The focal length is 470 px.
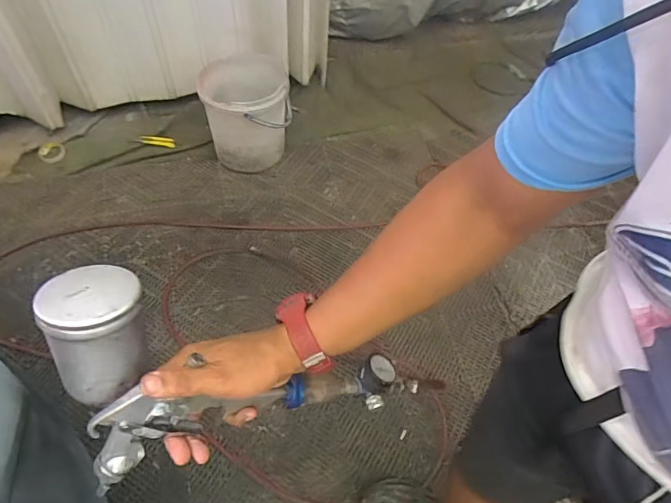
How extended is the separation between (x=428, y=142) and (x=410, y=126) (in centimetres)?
11.3

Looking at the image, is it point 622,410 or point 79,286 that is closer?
point 79,286

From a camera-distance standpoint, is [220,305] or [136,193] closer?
[220,305]

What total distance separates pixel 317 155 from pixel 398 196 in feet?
1.167

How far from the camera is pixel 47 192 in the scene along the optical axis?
164.4 cm

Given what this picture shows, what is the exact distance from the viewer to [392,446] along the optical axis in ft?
4.227

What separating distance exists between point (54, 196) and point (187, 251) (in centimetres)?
52.1

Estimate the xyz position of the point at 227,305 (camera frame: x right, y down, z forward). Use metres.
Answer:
(-0.339, 0.170, 1.484)

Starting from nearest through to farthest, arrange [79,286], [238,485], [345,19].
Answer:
[79,286], [238,485], [345,19]

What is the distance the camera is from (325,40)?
86.32 inches

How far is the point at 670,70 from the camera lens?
22.2cm

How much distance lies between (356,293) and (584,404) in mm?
290

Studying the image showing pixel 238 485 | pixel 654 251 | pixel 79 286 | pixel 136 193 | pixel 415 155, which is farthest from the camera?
pixel 415 155

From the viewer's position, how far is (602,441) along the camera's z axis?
52.4 cm

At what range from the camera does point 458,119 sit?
79.44 inches

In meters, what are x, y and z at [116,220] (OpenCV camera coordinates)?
(-0.746, -0.104, 1.613)

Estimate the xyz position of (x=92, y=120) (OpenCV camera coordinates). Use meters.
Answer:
(-0.933, -0.504, 1.820)

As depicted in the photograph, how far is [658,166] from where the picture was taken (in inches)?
9.75

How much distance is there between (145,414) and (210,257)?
1.185 metres

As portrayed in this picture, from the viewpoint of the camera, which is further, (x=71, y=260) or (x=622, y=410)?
(x=71, y=260)

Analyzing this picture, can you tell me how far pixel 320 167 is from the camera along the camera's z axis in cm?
182.1

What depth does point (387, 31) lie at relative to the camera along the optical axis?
7.246 ft
